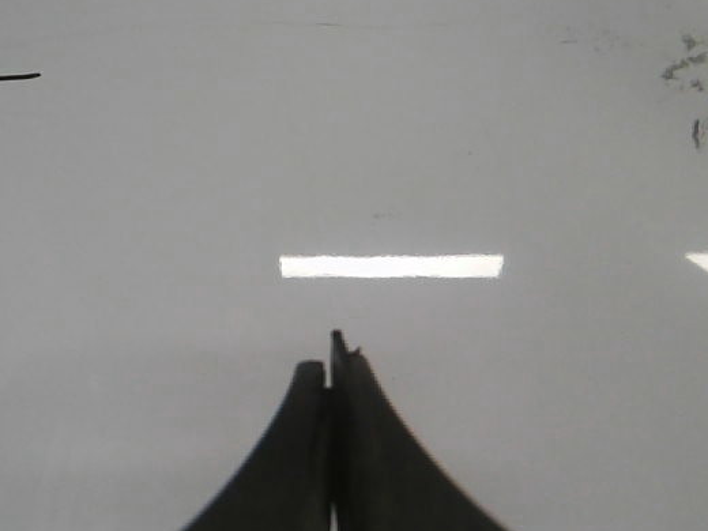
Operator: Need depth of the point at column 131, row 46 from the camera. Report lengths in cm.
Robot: Around 33.2 cm.
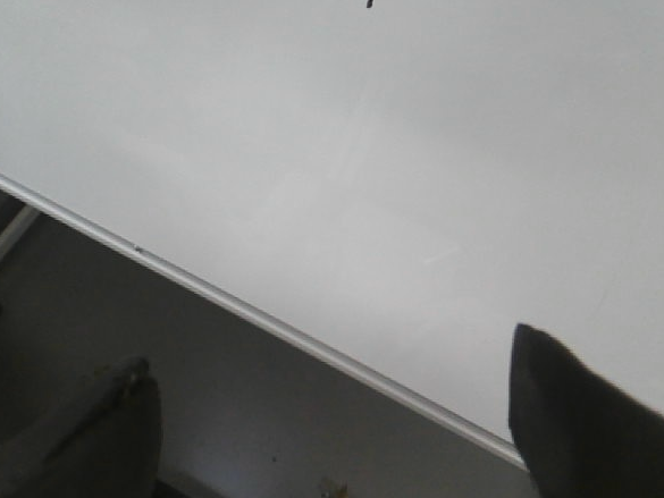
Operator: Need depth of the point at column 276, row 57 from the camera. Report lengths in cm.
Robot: Around 36.3 cm.
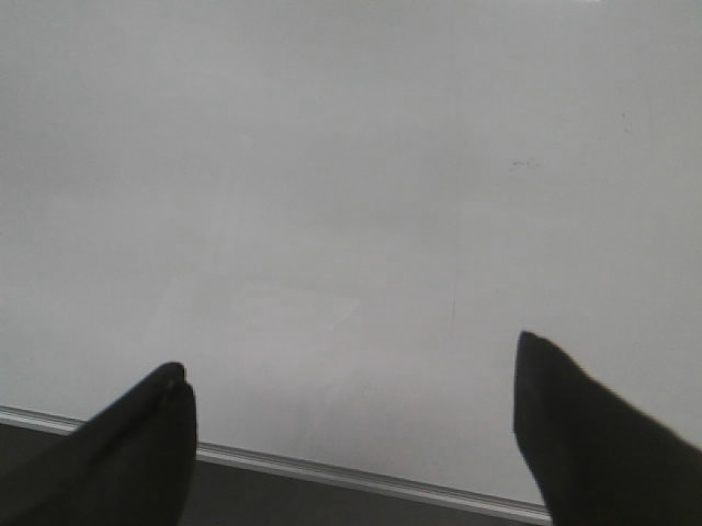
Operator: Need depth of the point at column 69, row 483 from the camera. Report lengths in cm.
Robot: Around 7.1 cm.
